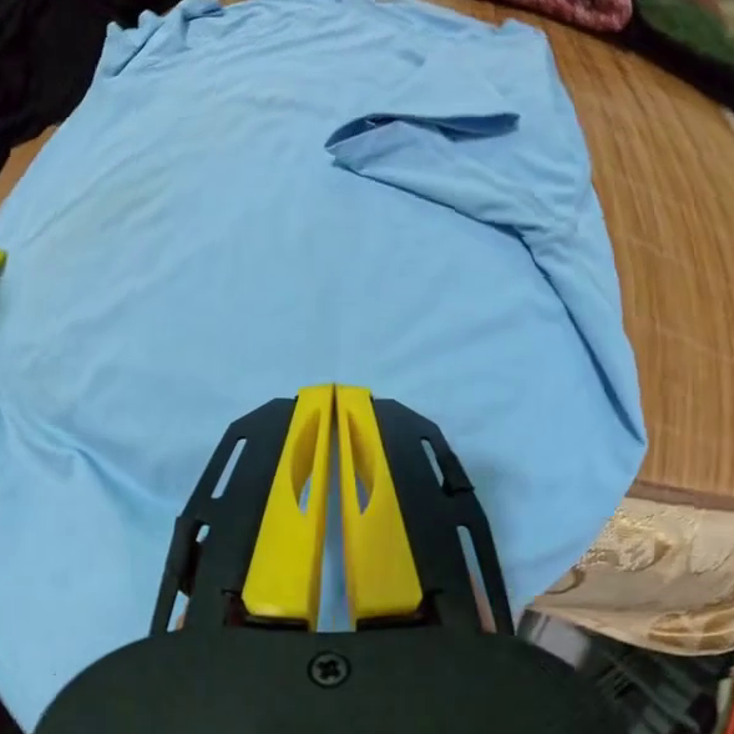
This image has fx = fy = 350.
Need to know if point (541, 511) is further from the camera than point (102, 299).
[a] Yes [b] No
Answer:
b
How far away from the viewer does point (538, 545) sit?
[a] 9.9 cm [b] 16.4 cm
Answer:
b
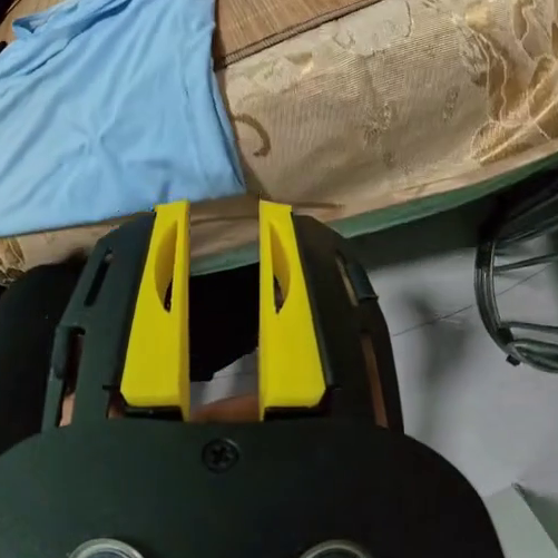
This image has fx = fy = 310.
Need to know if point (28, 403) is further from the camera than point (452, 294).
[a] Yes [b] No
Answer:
b
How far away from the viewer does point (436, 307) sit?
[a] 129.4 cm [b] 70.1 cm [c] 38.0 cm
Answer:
b
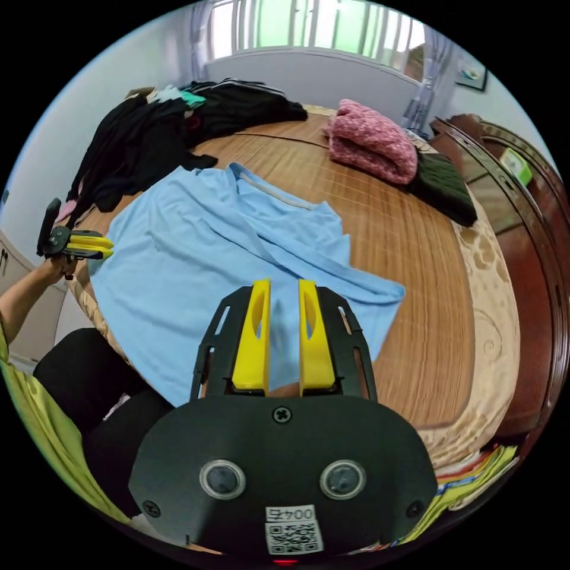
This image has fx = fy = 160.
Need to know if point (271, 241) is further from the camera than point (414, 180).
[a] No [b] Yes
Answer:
a
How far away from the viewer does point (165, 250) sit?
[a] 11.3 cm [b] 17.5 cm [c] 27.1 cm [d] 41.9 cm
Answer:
c
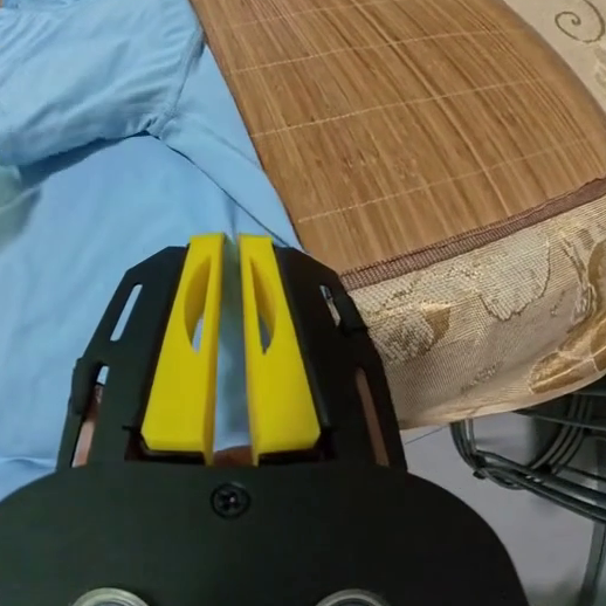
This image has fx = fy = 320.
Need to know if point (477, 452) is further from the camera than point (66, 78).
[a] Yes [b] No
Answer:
a
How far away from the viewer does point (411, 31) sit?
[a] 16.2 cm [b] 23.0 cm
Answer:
b
